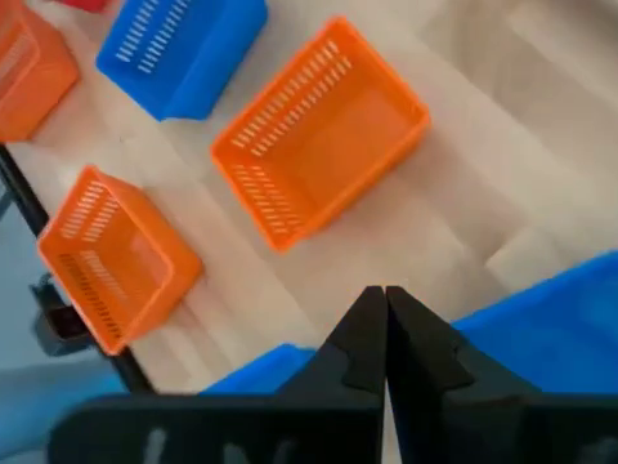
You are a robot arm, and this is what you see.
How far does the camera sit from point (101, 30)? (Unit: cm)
50.4 cm
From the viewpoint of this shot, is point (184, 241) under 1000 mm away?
yes
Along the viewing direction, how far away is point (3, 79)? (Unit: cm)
55.6 cm
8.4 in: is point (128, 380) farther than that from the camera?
yes
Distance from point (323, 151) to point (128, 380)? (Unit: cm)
31.6 cm
